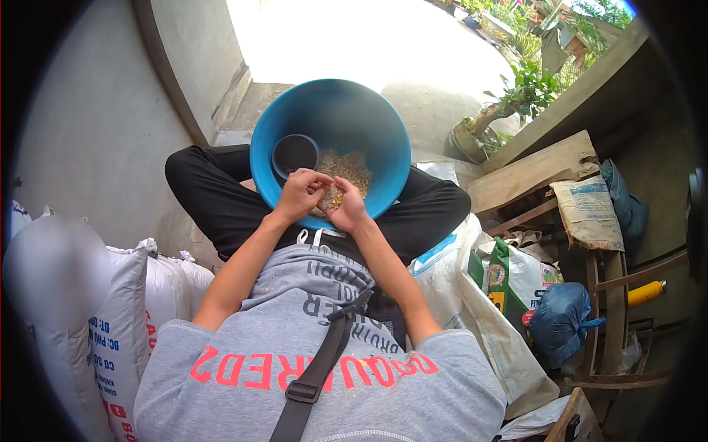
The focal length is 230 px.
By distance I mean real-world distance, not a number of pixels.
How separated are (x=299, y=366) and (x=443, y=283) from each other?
0.706 metres

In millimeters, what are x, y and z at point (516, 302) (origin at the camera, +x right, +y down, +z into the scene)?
(503, 248, 563)

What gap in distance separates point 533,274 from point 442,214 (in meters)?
0.405

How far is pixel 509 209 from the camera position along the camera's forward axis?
4.539ft

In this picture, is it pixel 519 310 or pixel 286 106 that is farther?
pixel 519 310

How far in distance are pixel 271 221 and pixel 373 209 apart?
0.795ft

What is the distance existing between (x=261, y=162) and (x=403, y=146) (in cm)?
34.6

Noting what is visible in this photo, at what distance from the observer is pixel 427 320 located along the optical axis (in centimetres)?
40.9

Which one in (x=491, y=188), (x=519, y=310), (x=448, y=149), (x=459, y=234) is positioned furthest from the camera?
(x=448, y=149)

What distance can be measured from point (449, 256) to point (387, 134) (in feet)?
1.901

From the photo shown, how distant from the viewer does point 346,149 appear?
632mm

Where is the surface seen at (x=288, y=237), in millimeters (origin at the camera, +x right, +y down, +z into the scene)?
(-146, 25, 458)

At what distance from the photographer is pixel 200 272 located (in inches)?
27.35

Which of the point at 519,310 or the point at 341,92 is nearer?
the point at 341,92

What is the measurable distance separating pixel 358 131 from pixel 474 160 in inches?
48.42

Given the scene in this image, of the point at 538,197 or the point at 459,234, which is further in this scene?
the point at 538,197

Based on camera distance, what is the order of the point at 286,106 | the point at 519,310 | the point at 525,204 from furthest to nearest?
the point at 525,204
the point at 519,310
the point at 286,106

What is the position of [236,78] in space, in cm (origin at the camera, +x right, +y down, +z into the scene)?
(-90.5, -109.3, 122.8)

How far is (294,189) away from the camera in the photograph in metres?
0.447

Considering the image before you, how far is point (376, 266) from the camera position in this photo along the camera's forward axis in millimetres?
468

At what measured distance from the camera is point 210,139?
1.049m

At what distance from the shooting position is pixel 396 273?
1.500 feet

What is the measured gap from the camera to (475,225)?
0.954 m
